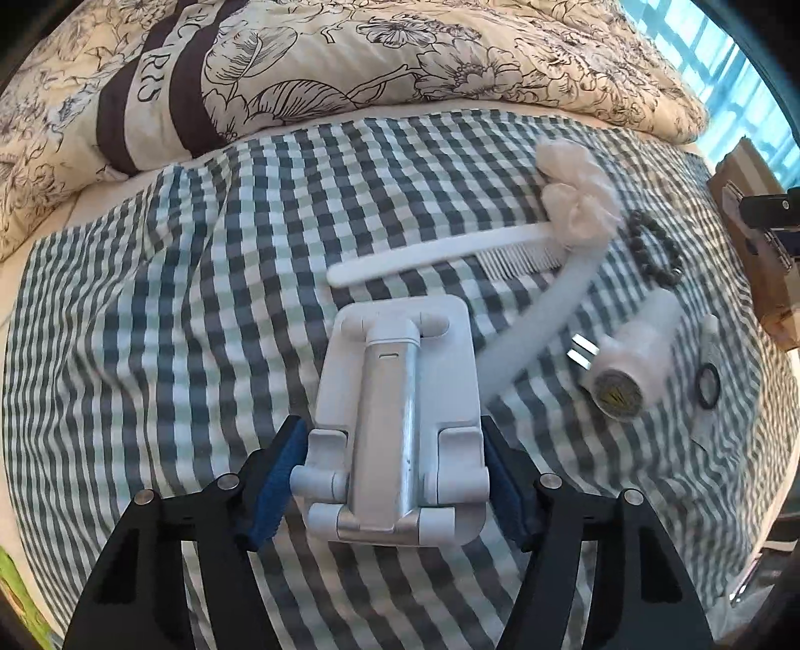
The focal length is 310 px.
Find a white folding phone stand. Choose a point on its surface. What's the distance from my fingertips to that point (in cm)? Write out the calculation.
Where the fingertips would meet: at (389, 422), depth ≈ 13.1 cm
White folding phone stand: at (394, 424), depth ≈ 9.4 cm
Ahead = object depth − fingertip depth = 9.4 − 13.1 = -3.7 cm
Right of the fingertips ≈ 0.2 cm
Down from the fingertips ≈ -0.9 cm
Total distance = √(ahead² + right² + down²) = √((-3.7)² + 0.2² + (-0.9)²) = 3.8 cm
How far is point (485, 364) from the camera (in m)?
0.14
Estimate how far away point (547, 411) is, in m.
0.14
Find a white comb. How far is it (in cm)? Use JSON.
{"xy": [440, 255], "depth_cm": 16.3}
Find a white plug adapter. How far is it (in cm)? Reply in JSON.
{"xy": [629, 360], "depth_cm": 11.2}
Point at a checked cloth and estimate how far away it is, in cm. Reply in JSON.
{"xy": [175, 325], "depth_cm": 14.0}
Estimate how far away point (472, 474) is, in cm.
8.5
